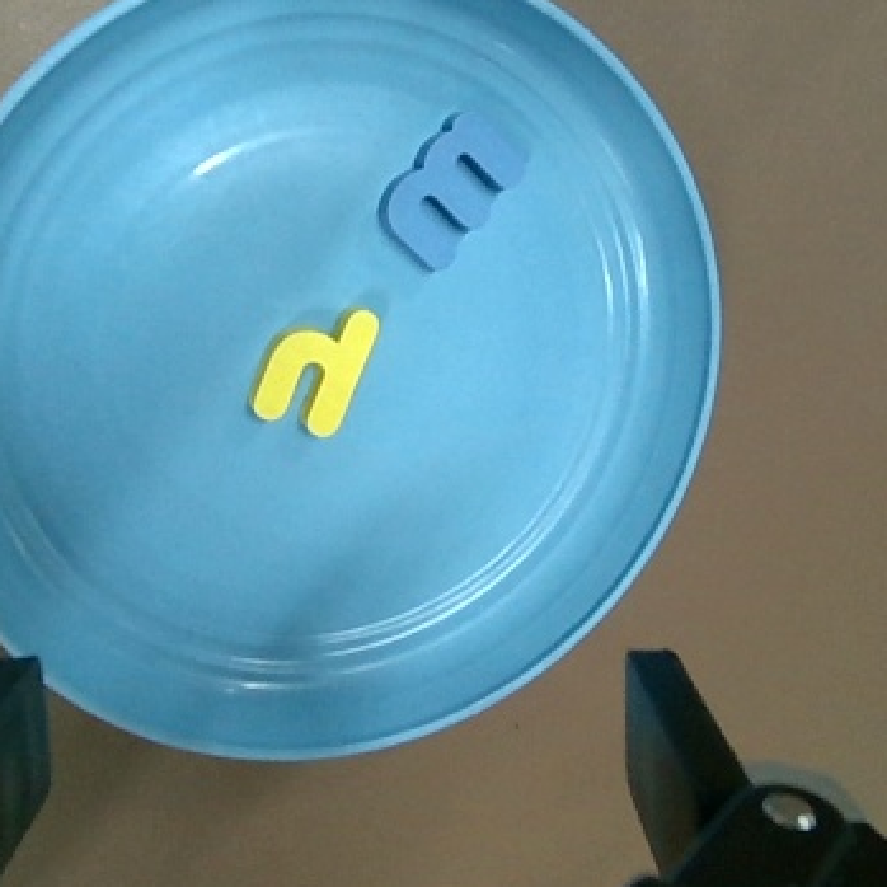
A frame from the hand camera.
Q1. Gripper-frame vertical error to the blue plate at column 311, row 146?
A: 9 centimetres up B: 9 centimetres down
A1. A

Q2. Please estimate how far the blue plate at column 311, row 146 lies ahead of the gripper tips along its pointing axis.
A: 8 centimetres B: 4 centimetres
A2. A

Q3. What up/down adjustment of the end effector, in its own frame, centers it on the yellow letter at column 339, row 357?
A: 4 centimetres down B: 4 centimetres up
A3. B

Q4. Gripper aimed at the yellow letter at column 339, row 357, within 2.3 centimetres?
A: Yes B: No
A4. B

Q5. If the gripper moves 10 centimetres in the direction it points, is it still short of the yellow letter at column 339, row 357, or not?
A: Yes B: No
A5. B

